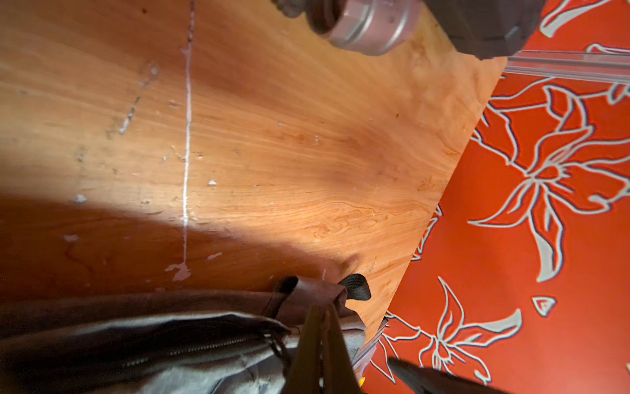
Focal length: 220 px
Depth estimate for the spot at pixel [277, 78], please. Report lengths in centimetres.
The camera is 13.5 cm from the spot at pixel [277, 78].
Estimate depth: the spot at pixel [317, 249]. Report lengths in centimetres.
Somewhere near 24.3 cm.
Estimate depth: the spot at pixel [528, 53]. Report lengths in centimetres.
I'd estimate 48.0 cm.
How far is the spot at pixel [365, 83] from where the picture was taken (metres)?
It's roughly 0.191 m from the lens.
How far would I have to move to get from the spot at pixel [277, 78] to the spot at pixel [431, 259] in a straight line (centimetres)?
Around 65.0 cm.
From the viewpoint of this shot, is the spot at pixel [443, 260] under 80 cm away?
Yes.
